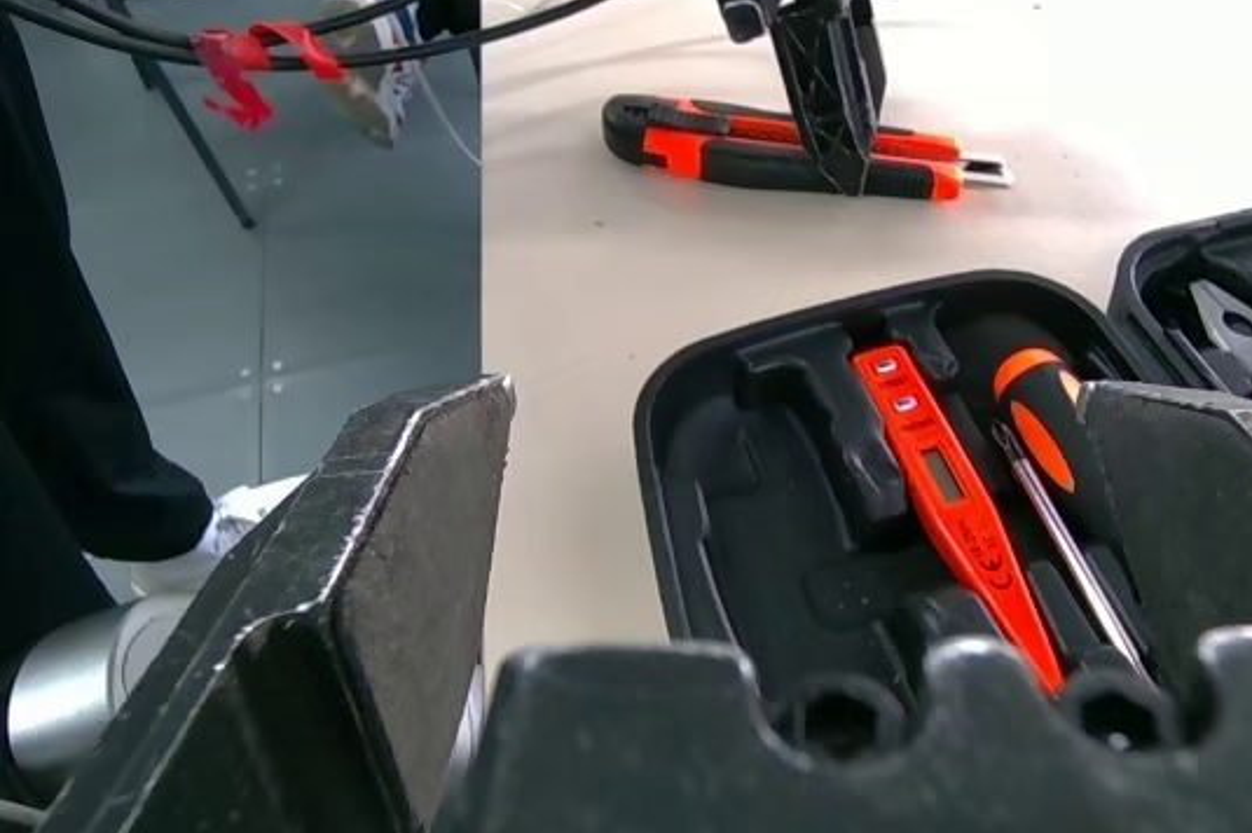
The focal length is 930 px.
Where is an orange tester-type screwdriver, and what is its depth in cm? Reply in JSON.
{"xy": [953, 506], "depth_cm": 23.2}
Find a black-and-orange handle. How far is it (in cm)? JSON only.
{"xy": [1016, 382], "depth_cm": 25.2}
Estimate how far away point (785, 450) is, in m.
0.256
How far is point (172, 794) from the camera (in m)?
0.053
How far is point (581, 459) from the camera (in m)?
0.259
